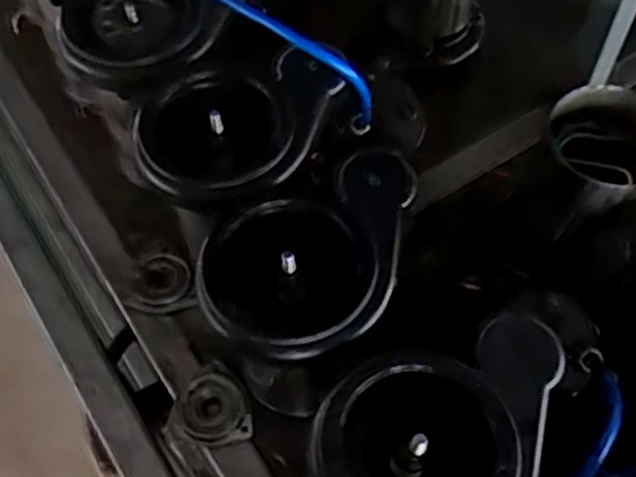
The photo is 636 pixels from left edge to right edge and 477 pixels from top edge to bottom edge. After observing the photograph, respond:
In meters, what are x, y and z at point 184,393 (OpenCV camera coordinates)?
(-0.109, 0.126, 0.601)

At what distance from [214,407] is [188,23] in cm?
30.7

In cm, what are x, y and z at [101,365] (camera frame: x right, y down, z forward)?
(-18.8, 11.0, 64.0)

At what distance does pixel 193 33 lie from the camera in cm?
58.8

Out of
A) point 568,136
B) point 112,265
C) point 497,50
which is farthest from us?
point 497,50

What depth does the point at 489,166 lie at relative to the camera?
76.0 centimetres

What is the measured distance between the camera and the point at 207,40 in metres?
0.592

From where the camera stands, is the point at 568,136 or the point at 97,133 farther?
the point at 97,133

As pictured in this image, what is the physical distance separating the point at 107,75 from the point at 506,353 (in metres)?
0.356

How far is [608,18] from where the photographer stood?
664mm

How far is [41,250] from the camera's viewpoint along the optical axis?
65.8cm

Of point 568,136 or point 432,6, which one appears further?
point 432,6

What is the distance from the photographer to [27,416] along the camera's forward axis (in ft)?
5.209

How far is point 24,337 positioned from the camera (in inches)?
62.19

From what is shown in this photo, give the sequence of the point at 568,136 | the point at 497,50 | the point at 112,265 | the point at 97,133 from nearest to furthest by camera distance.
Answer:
the point at 568,136
the point at 112,265
the point at 97,133
the point at 497,50

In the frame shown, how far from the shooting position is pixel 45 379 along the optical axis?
1610mm

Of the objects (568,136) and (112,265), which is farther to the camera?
(112,265)

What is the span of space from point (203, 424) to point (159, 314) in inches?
4.43

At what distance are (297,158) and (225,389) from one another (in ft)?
0.672

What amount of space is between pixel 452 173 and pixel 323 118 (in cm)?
22.1

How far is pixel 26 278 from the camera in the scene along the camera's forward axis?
65.0cm

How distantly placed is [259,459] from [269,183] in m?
0.226

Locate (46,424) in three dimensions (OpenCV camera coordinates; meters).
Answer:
(-0.589, 0.404, 1.601)
